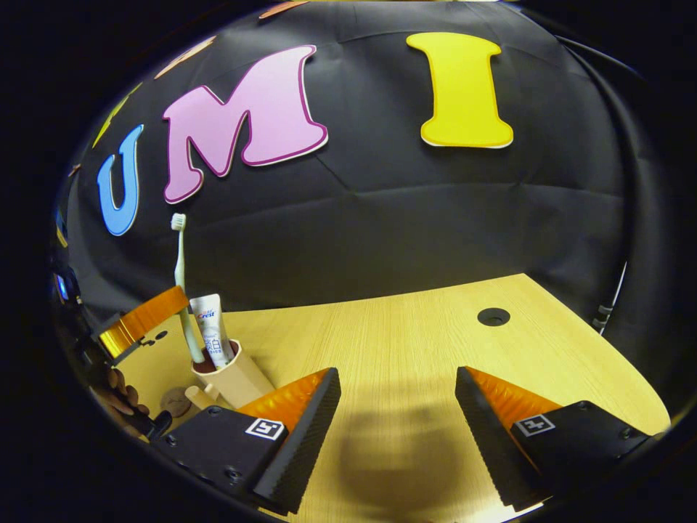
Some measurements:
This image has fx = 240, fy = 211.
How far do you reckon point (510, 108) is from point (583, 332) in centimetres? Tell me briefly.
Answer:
Best guess: 42.2 centimetres.
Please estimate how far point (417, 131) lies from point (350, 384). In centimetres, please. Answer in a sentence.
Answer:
I get 41.8 centimetres.
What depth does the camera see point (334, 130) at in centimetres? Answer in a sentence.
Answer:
That's 31.5 centimetres.
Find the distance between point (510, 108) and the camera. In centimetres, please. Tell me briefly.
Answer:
Maybe 23.9 centimetres.
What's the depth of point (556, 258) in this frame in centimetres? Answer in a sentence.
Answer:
Its depth is about 35.0 centimetres.
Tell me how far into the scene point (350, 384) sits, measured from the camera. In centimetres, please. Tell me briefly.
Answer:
24.8 centimetres, roughly.
